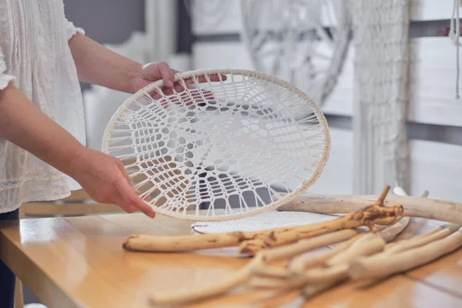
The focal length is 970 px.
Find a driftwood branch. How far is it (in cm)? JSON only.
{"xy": [266, 235], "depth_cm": 143.9}
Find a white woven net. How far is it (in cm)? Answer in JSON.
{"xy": [219, 144], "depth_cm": 192.1}
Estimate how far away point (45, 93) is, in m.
1.768
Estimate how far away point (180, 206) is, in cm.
165.2
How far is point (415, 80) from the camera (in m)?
2.437
